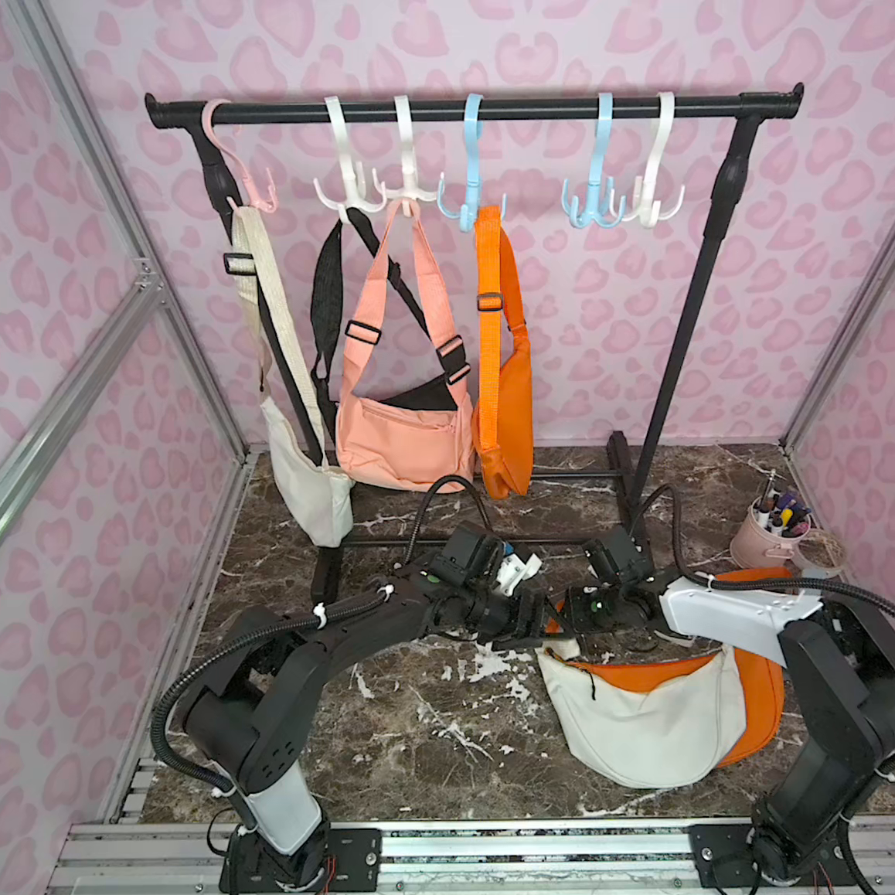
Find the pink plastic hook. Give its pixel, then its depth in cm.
(207, 109), 58.0 cm
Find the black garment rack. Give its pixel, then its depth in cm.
(197, 117), 58.4 cm
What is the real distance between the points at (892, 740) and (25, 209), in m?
1.083
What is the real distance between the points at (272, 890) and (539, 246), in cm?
99.7
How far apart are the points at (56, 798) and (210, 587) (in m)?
0.368
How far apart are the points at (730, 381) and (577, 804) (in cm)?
82.4
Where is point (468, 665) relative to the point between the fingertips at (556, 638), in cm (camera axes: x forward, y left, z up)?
9.2, 12.8, -6.7
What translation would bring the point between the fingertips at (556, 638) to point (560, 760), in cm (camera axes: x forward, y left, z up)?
0.2, -0.7, -17.6
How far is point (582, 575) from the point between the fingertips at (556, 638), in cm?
21.8
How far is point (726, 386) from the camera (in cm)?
115.5
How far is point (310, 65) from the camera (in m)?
0.763
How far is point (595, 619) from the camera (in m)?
0.838
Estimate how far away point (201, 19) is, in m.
0.724
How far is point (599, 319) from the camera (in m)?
1.046
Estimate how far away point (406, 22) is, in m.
0.734
